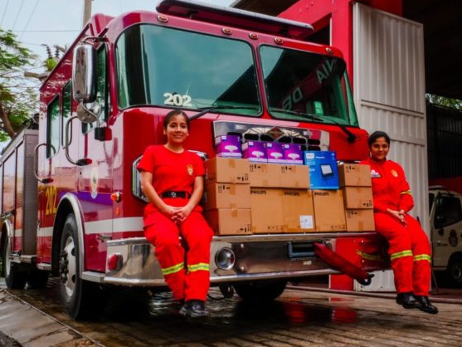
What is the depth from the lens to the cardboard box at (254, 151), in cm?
435.5
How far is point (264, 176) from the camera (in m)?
4.27
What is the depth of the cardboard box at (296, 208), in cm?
438.3
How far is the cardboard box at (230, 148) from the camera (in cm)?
432.4
